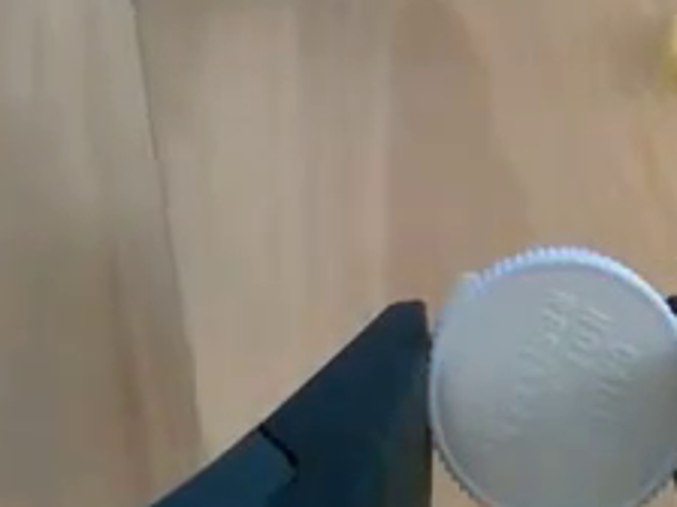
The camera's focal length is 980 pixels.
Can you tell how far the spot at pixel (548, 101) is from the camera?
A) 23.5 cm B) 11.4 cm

A

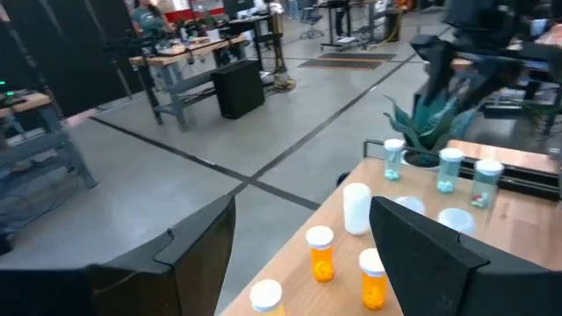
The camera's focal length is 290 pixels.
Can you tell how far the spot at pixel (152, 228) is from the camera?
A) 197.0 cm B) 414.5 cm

A

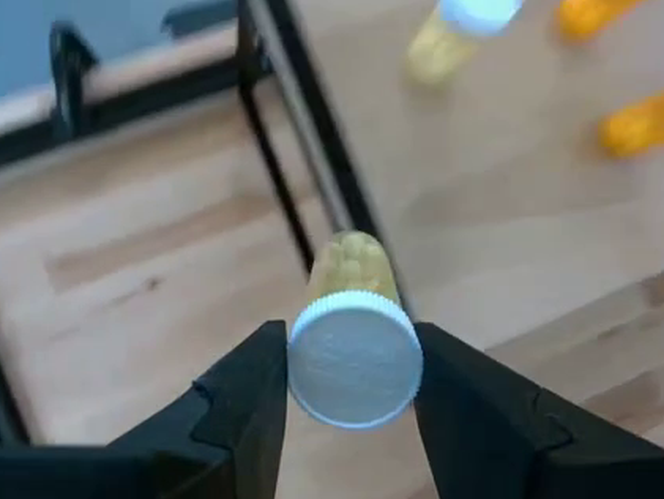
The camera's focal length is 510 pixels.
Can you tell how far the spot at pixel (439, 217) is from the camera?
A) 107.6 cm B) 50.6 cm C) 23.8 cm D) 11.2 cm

C

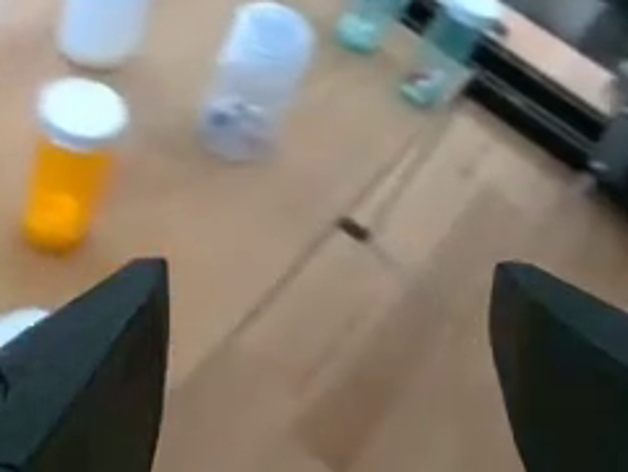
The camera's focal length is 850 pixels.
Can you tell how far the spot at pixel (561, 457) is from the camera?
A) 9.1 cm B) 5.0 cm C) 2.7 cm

A

